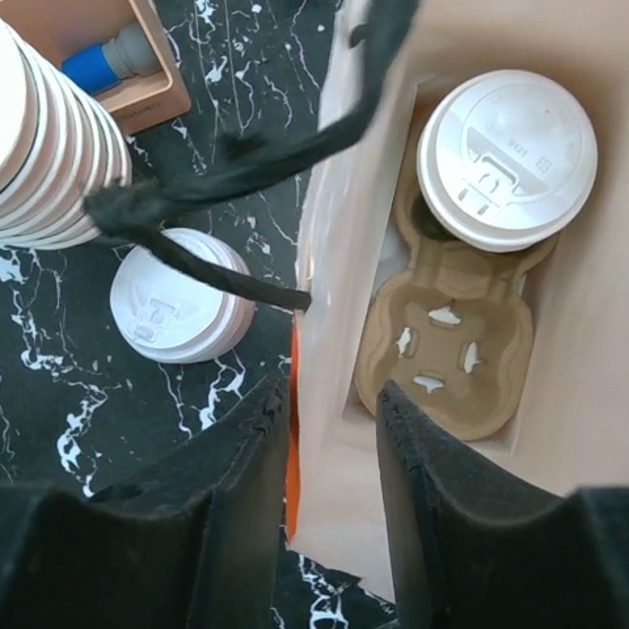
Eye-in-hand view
Prompt: If a tool must reach the brown cup carrier from the side not facing the white-lidded cup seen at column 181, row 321, is that left or right, from the camera's view?
Response: right

Prompt: If the arm is centered on the brown cup carrier and needs to be centered on the white-lidded cup, does it move left or right in the camera view?
Response: left

Prompt: If the items were numbered upward starting from the bottom of the picture, which of the white lid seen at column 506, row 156 or the white-lidded cup gets the larger number?
Response: the white lid

